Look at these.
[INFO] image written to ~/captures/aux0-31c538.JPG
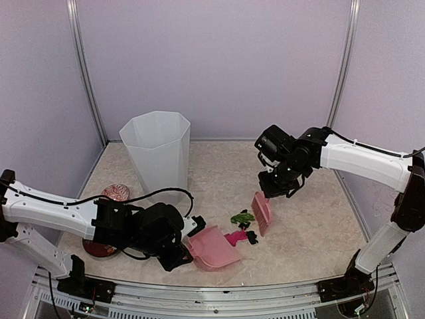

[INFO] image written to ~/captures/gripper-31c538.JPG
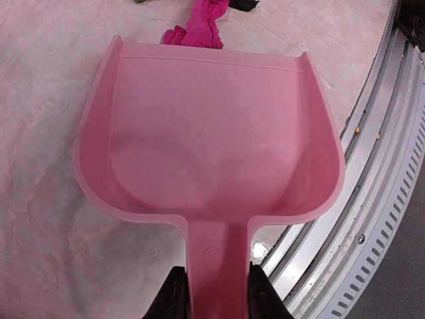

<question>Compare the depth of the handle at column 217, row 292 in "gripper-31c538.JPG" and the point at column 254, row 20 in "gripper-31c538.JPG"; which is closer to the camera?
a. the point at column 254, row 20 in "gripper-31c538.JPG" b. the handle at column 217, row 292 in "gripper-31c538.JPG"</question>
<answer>b</answer>
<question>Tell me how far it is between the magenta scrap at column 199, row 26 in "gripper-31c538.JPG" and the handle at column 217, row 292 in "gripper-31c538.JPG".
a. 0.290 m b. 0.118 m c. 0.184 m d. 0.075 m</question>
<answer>c</answer>
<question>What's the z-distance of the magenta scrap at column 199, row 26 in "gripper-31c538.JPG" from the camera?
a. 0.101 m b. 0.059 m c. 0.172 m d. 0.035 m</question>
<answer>c</answer>
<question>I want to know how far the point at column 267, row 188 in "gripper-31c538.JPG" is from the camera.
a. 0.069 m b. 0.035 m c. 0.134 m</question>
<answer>c</answer>
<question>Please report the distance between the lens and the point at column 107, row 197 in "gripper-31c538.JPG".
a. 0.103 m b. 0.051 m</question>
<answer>a</answer>
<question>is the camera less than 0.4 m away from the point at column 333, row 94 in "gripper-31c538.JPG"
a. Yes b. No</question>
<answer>a</answer>
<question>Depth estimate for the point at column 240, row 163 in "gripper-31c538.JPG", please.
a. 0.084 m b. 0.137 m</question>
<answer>b</answer>
